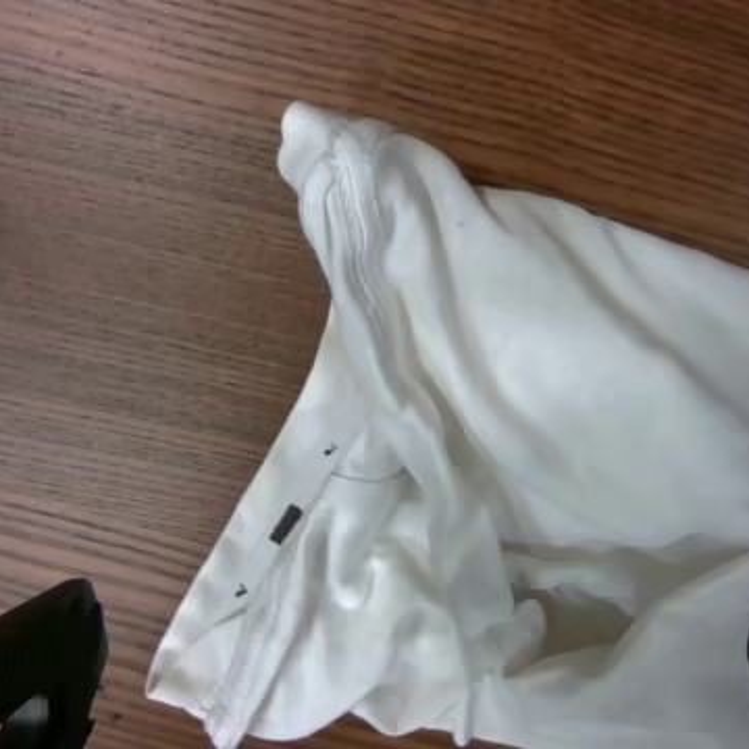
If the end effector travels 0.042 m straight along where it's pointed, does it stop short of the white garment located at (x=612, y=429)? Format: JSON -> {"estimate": true}
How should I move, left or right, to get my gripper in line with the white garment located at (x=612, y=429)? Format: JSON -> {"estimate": "right"}
